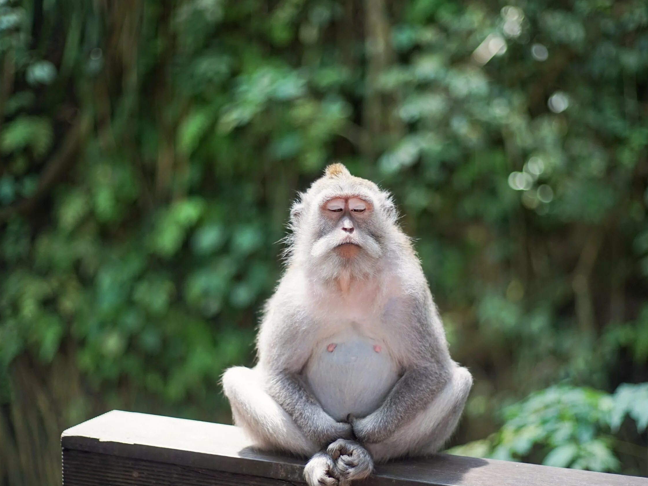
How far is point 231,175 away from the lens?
5065 mm

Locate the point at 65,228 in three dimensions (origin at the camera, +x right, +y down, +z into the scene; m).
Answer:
(-1.66, -0.09, 5.05)

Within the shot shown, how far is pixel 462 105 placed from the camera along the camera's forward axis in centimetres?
452

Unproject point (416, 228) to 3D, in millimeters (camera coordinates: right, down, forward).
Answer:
(594, -93, 4933)

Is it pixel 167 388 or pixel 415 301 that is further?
pixel 167 388

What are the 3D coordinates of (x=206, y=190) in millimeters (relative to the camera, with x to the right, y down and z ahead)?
(-771, -347, 5117)

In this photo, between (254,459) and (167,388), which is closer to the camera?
(254,459)

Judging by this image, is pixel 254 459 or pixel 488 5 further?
pixel 488 5

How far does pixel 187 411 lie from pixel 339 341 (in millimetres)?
3062

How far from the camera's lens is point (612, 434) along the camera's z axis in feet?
14.1

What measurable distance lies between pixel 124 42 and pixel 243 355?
212 centimetres

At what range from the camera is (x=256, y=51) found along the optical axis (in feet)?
16.2

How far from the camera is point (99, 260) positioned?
199 inches

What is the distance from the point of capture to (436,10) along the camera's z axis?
473 cm

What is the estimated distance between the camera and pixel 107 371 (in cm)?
505

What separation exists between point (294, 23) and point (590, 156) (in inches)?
80.7

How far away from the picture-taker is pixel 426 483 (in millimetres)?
1848

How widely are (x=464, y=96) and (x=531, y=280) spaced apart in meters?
1.29

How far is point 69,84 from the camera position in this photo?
5048mm

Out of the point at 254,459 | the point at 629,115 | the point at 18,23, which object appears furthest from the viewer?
the point at 629,115

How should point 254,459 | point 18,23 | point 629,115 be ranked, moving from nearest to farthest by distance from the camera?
point 254,459 → point 18,23 → point 629,115

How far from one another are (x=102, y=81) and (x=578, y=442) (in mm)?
3659

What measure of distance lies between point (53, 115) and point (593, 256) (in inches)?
140
